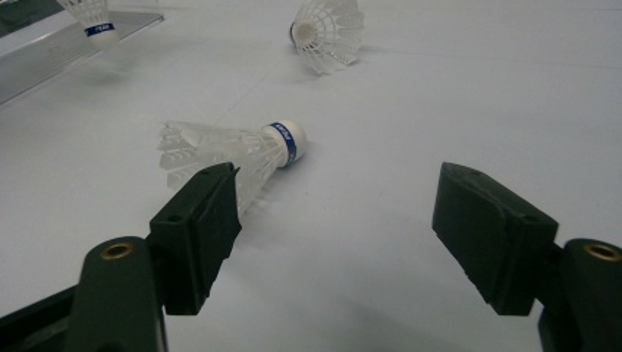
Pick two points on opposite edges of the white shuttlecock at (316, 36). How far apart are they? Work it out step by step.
Real size ~ 6.4 cm
Edges: (291, 36), (361, 36)
Size in pixels = 361 - 291 = 70 px
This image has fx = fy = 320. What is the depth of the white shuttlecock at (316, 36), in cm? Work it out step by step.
Distance = focal length * real size / size in pixels = 320 * 6.4 / 70 = 29.3 cm
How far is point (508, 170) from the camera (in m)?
0.17
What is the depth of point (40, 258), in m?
0.17
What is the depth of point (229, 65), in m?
0.31
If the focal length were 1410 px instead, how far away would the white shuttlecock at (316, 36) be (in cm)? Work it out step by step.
Distance = focal length * real size / size in pixels = 1410 * 6.4 / 70 = 128.9 cm
